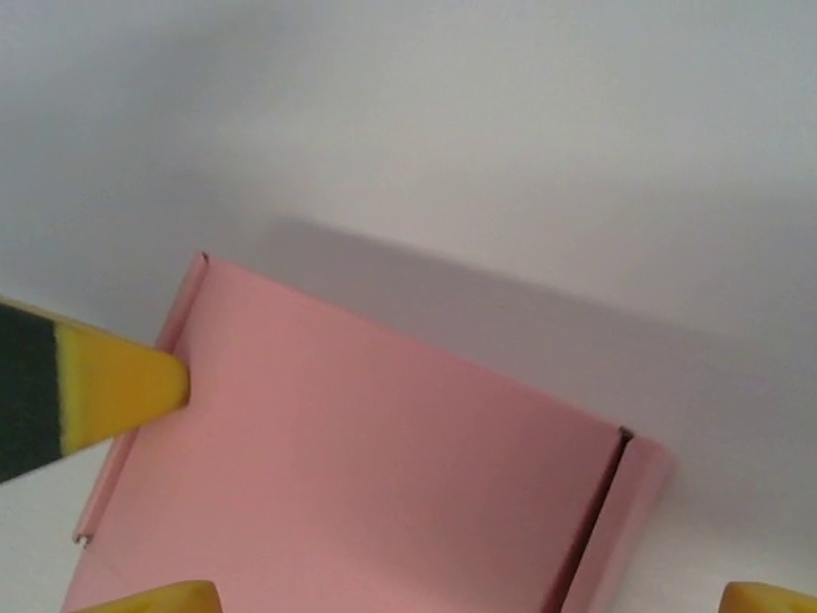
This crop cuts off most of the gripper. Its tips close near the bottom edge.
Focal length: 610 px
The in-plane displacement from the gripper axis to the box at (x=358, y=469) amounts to 3.2 cm left and 2.4 cm down.
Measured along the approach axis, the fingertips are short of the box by 7.1 cm.
